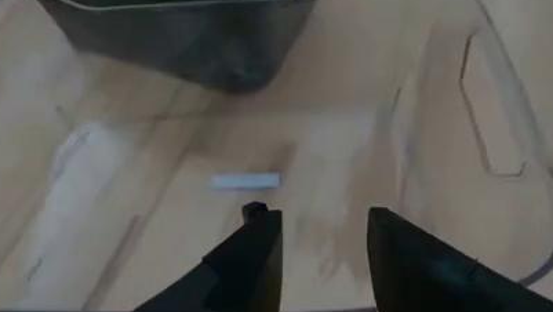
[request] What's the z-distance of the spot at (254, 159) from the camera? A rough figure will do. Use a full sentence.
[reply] The distance between the lens and the spot at (254, 159) is 29 cm.
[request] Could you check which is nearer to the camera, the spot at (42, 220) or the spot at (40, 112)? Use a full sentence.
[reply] Between the spot at (42, 220) and the spot at (40, 112), the one more in the foreground is the spot at (42, 220).
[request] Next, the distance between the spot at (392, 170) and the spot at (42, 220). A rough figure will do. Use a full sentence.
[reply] The actual distance between the spot at (392, 170) and the spot at (42, 220) is close to 22 cm.
